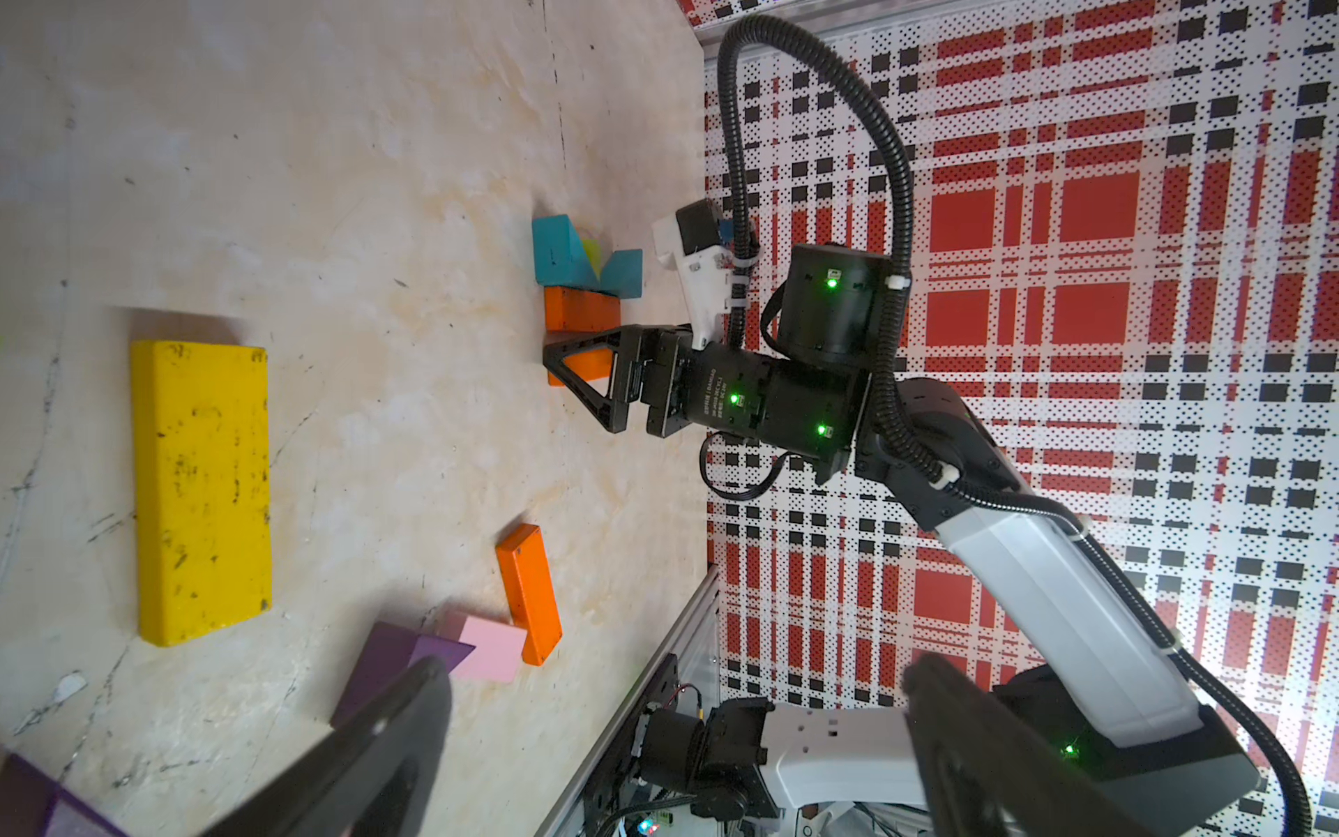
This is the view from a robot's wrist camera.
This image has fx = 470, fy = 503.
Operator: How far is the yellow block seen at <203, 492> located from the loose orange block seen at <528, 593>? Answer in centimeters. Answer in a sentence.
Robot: The vector from the yellow block seen at <203, 492> to the loose orange block seen at <528, 593> has a length of 18.5cm.
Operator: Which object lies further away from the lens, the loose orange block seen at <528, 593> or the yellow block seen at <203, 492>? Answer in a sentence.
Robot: Comparing the yellow block seen at <203, 492> and the loose orange block seen at <528, 593>, the more distant object is the loose orange block.
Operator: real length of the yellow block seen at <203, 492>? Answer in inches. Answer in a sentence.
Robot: Measured end to end, the yellow block seen at <203, 492> is approximately 3.5in.
